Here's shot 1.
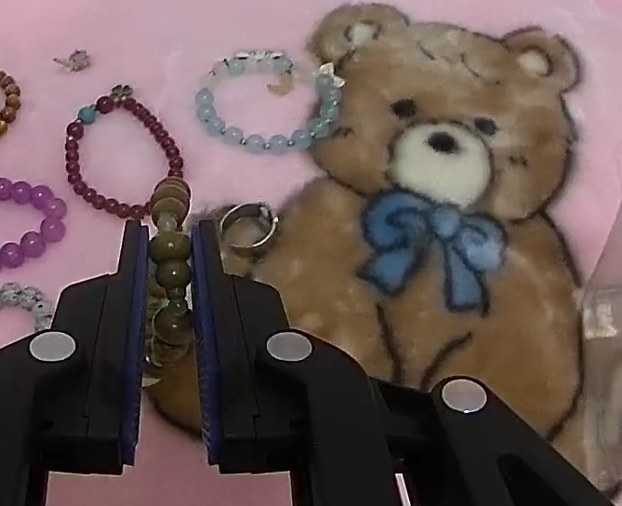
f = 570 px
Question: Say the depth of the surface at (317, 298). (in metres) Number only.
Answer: 0.193

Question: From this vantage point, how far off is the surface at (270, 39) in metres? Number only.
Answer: 0.262

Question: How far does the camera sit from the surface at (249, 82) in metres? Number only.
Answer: 0.249

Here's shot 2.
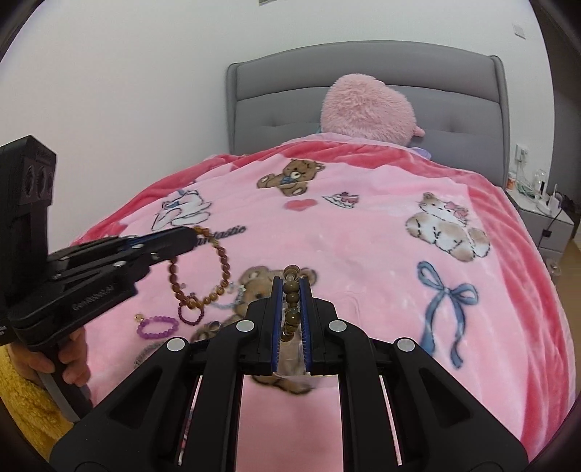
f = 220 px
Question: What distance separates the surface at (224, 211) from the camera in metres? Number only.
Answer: 0.594

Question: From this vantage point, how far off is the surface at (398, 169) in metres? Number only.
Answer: 0.638

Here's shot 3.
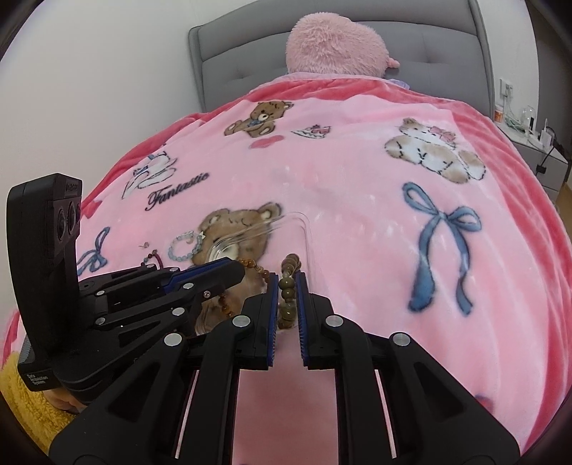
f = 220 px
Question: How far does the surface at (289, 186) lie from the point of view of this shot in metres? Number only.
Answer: 0.358

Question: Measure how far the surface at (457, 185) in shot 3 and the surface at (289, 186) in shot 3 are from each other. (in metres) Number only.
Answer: 0.282

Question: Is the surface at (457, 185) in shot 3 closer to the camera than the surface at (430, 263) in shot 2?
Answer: yes

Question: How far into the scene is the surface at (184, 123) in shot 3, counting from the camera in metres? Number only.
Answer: 0.833

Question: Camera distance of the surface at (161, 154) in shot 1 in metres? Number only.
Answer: 0.226

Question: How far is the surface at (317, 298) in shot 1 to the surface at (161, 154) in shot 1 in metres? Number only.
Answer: 0.091

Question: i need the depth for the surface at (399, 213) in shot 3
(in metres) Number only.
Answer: 0.254

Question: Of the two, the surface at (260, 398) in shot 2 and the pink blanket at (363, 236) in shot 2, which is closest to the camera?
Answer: surface at (260, 398) in shot 2

